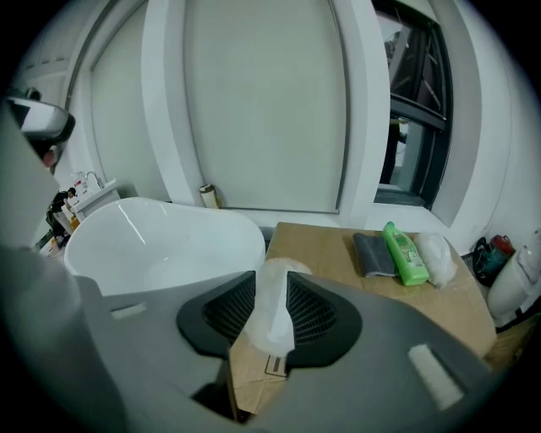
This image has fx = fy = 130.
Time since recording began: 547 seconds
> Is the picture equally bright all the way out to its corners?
No, the corners fade to black around a rounded view.
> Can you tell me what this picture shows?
A wide-angle view over a gripper shows a white bathtub beside a cardboard surface holding a green bottle, a dark grey cloth and a white plastic bag, with covered windows and one uncovered window behind.
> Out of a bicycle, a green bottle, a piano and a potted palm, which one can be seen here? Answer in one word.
Bottle
> How much extra depth does the spot at pixel <208, 128> have over the spot at pixel <385, 254>? [m] Leave out the unit.
0.287
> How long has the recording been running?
547 seconds
> Can you tell if the bathtub at <153, 246> is more than 0.44 m away from the camera? Reply YES or NO.
YES.
